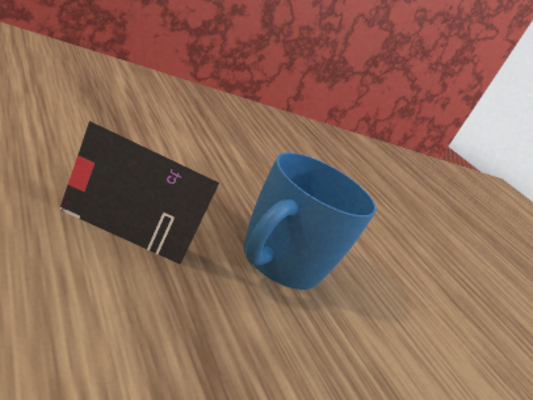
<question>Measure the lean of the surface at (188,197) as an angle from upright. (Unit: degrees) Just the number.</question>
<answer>0</answer>
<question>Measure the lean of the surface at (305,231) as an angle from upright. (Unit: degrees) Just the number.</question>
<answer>3</answer>
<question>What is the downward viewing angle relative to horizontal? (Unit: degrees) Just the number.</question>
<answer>24</answer>
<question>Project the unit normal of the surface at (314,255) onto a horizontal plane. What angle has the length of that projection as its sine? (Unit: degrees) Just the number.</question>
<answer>84</answer>
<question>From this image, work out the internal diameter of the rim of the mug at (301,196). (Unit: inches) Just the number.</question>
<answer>3</answer>
